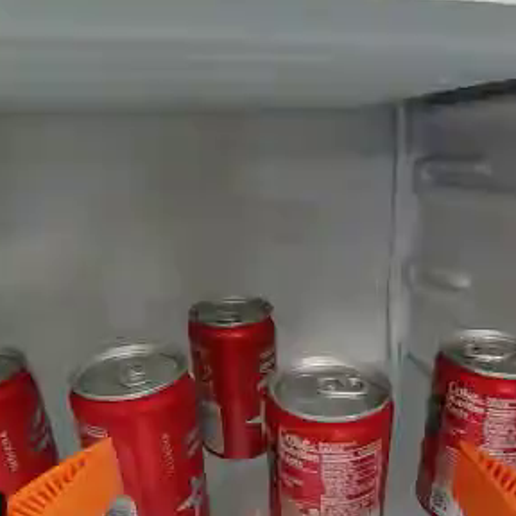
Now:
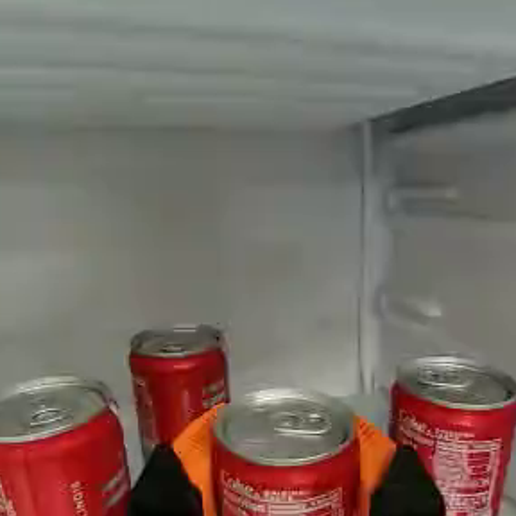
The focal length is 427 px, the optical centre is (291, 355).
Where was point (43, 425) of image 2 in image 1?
[137, 386]
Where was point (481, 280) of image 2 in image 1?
[510, 253]
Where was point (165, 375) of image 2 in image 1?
[223, 342]
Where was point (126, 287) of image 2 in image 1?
[171, 260]
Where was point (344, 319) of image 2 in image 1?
[374, 289]
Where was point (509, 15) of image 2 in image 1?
out of view
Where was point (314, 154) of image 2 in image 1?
[348, 128]
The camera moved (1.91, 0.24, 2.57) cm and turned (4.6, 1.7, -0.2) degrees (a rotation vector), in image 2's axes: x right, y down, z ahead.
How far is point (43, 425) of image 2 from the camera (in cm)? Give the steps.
Same point in image 1: (137, 386)
Lens distortion: small
Corrected for the turn = (137, 386) rotated by (-4.6, -1.7, 0.2) degrees = (121, 421)
Parallax in x = 121 - 43 = 78 px
Pixels from centre = 121 - 291 = -170 px
Depth = (focal length * move right - pixels from centre * move ahead) / parallax = (427 * 1.91 - (-170) * 2.57) / 78 = (815.57 - (-436.9)) / 78 = 1252.47 / 78 = 16.1 cm
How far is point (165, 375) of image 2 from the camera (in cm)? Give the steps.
Same point in image 1: (223, 342)
Lens distortion: small
Corrected for the turn = (223, 342) rotated by (-4.6, -1.7, 0.2) degrees = (210, 376)
Parallax in x = 210 - 165 = 45 px
Pixels from centre = 210 - 291 = -81 px
Depth = (focal length * move right - pixels from centre * move ahead) / parallax = (427 * 1.91 - (-81) * 2.57) / 45 = (815.57 - (-208.17)) / 45 = 1023.74 / 45 = 22.7 cm
